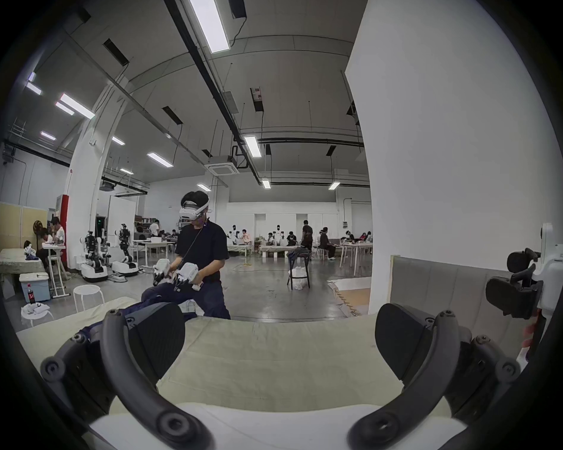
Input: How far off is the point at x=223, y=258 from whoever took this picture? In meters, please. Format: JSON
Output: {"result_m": 1.24}
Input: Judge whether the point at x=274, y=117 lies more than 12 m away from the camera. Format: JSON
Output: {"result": false}
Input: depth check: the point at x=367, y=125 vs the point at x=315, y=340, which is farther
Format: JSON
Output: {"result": "point at x=367, y=125"}
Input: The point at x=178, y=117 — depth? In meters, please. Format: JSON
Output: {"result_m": 4.75}
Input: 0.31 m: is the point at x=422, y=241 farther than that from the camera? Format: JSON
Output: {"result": true}
